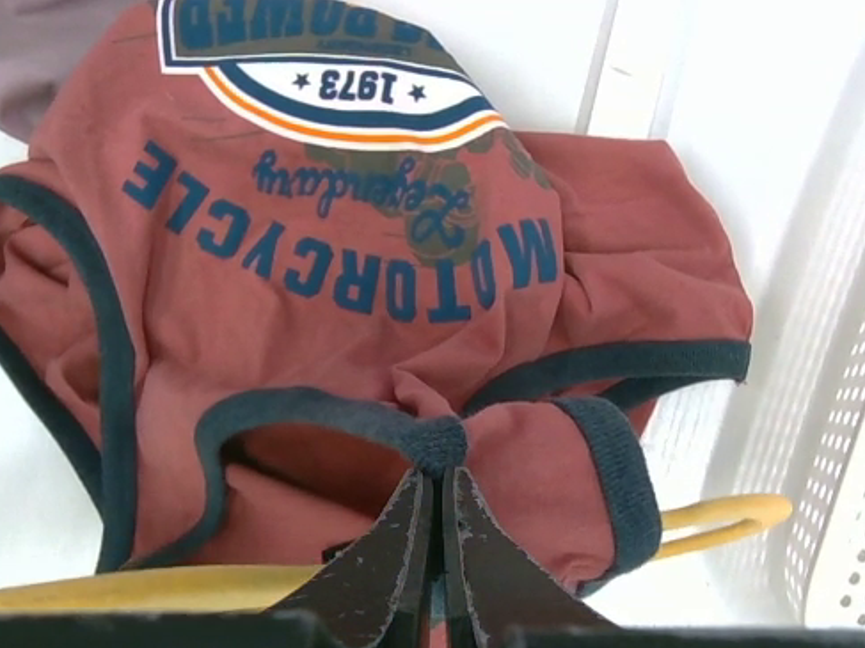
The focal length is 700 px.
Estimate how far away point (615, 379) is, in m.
0.333
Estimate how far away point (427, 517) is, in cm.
11.2
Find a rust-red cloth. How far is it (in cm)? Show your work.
Position in the image: (276, 274)
Edge pixels: (331, 549), (356, 8)
Apparent span = √((356 − 331)² + (549 − 8)²) = 542 px
Real span ≈ 23.6 cm
Distance = focal length × real span / apparent span = 700 × 23.6 / 542 = 30.5 cm
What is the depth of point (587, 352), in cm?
30.5
